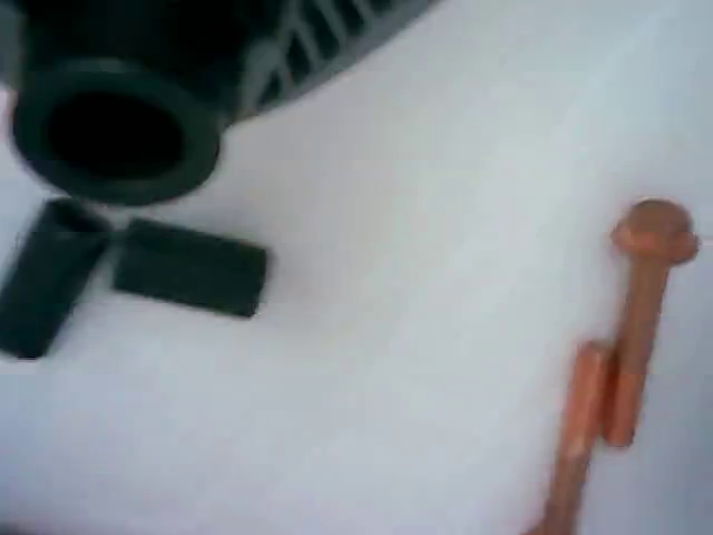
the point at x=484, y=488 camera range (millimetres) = 204
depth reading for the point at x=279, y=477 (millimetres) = 201
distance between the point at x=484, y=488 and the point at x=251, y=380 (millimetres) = 103
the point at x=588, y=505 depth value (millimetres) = 203
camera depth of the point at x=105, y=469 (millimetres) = 202
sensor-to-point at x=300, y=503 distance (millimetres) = 201
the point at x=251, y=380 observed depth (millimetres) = 201
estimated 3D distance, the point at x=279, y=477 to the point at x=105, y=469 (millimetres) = 70
